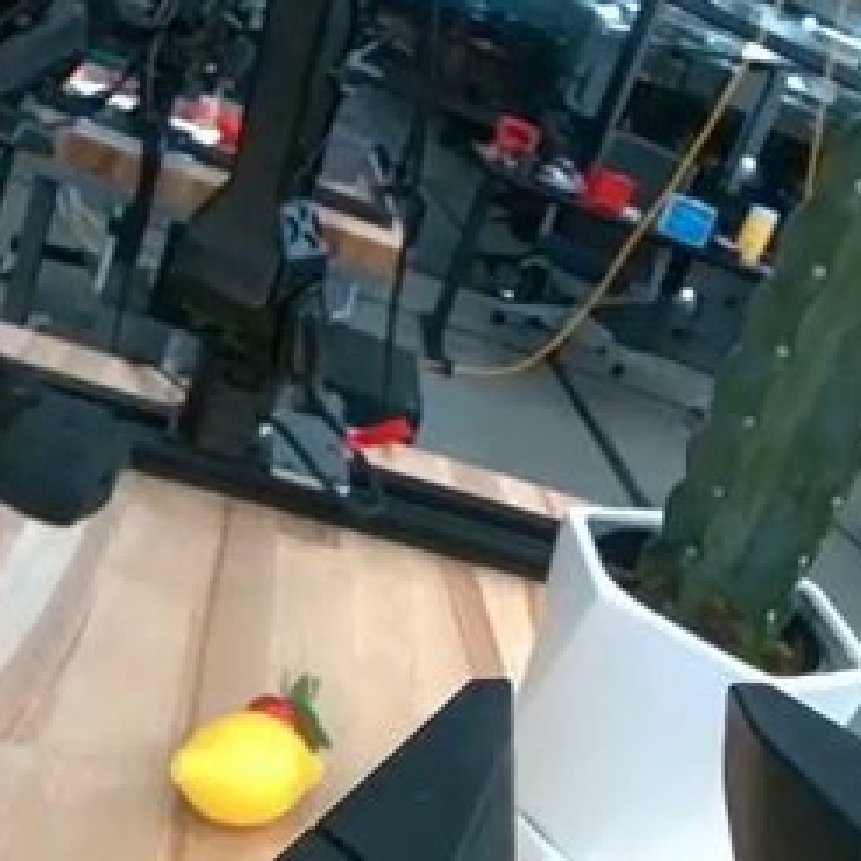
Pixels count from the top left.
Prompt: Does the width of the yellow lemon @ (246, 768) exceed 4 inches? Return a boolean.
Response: false

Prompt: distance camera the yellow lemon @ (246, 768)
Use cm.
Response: Seen from the camera, the yellow lemon @ (246, 768) lies at a depth of 43.0 centimetres.

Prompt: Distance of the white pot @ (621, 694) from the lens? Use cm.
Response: The white pot @ (621, 694) sits 44.2 centimetres from the camera.

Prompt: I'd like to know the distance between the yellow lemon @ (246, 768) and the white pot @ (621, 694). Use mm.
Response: Straight-line distance, the yellow lemon @ (246, 768) to the white pot @ (621, 694): 145 millimetres.

